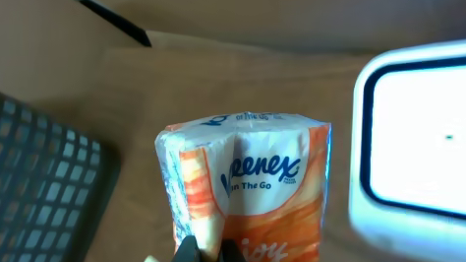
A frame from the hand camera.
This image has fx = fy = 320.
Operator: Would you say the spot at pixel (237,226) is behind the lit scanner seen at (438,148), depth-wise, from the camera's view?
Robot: Nope.
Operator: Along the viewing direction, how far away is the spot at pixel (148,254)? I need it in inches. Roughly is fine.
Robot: 16
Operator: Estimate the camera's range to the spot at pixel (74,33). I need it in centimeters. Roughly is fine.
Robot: 79
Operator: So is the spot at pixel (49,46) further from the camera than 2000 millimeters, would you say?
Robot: Nope.
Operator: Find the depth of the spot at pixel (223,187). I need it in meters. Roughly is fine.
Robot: 0.08
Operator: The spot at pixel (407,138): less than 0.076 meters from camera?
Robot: Nope.
